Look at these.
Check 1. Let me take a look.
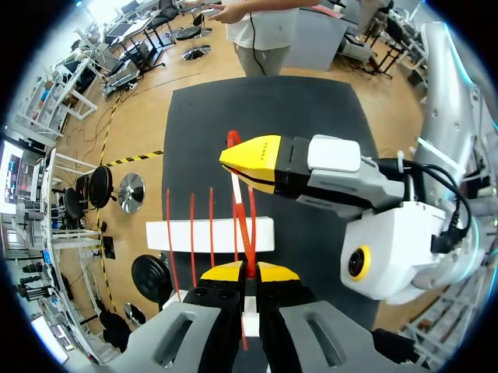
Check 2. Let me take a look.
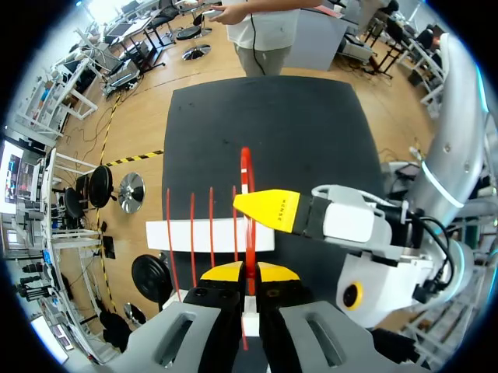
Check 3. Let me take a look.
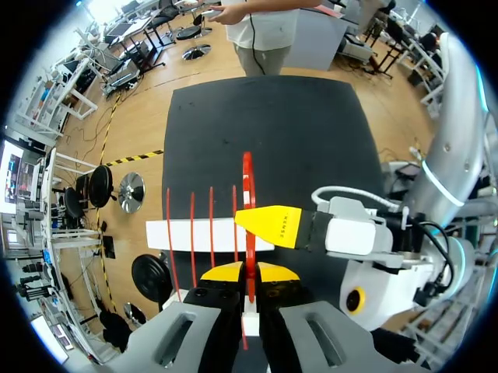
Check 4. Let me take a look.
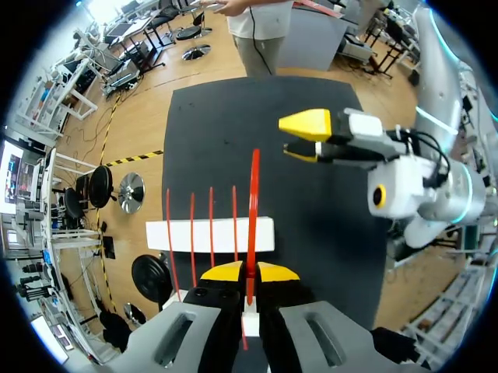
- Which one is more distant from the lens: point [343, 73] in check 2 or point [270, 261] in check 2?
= point [343, 73] in check 2
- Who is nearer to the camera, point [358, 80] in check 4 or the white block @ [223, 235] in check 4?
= white block @ [223, 235] in check 4
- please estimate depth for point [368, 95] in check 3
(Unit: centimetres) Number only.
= 129.3
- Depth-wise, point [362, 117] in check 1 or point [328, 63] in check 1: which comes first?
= point [362, 117] in check 1
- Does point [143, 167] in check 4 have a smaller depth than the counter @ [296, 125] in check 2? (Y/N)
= N
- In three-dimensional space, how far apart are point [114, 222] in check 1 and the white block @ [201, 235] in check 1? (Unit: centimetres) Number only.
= 161.4
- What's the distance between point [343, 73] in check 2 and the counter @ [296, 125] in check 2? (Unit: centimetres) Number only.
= 176.1
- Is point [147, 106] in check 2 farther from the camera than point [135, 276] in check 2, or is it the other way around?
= point [147, 106] in check 2
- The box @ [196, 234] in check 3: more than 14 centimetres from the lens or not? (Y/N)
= Y
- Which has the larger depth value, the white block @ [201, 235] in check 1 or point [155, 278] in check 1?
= point [155, 278] in check 1
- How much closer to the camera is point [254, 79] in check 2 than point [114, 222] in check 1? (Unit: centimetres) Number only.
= 74.9
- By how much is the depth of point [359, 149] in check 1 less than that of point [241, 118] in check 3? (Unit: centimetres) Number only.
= 37.2
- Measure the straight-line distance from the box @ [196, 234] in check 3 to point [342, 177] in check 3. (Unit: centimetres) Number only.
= 40.4
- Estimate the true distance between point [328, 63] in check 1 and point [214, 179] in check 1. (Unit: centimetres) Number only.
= 175.2
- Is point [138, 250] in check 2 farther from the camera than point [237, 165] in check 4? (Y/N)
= Y
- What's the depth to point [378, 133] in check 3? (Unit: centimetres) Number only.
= 123.2
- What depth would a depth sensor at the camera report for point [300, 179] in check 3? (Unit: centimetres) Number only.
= 42.3
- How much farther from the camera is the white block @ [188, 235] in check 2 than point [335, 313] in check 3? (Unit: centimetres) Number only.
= 25.3
